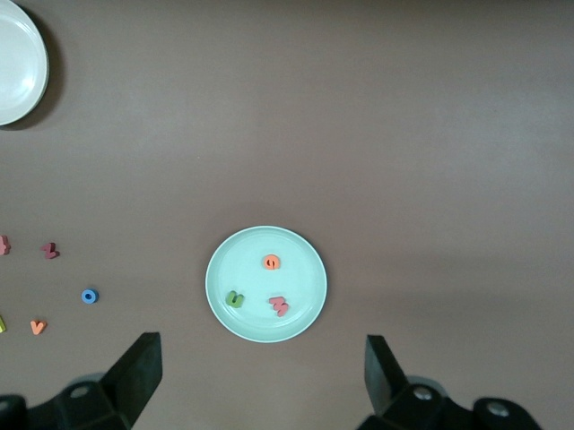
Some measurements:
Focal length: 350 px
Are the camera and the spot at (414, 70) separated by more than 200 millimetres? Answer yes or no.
yes
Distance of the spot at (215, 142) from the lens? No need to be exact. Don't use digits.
five hundred sixty-three millimetres
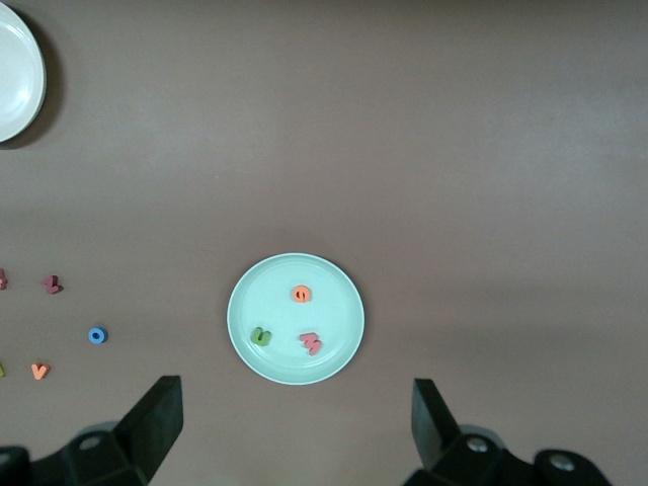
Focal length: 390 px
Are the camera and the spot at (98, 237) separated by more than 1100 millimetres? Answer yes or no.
no
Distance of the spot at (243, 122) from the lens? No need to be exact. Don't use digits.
five hundred fifty-four millimetres
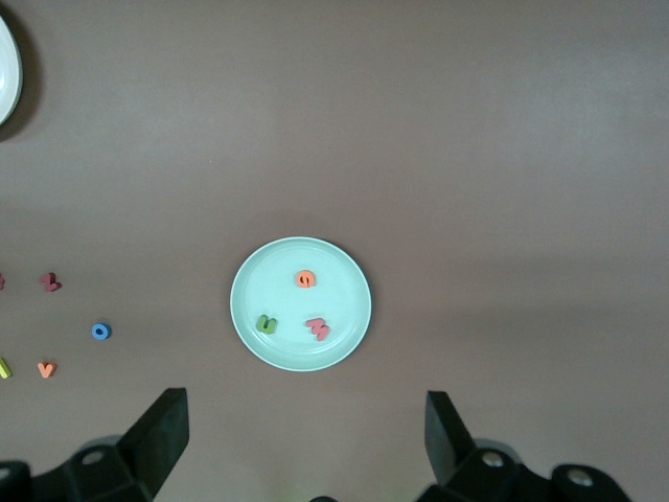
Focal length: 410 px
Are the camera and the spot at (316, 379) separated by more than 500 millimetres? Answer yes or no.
yes
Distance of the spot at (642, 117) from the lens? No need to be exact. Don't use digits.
five hundred twenty-four millimetres
